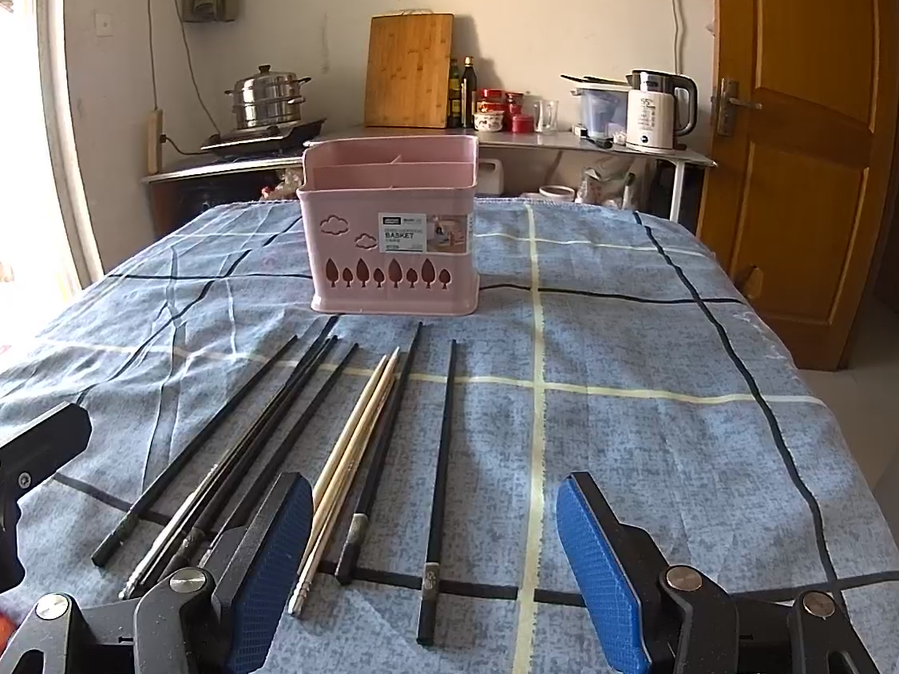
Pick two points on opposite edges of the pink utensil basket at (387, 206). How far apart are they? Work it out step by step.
Physical span ≈ 14.1 cm
Edge pixels: (303, 226), (473, 225)
Span in the image = sqrt((473 - 303)^2 + (226 - 225)^2) = 170 px
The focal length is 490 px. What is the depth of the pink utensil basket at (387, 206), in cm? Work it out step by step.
Distance = focal length * physical span / span in the image = 490 * 14.1 / 170 = 40.6 cm
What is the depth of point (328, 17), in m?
1.51
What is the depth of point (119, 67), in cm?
117.5
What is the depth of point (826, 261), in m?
1.30
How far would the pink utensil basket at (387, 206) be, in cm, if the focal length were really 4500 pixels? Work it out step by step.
Distance = focal length * physical span / span in the image = 4500 * 14.1 / 170 = 373.2 cm
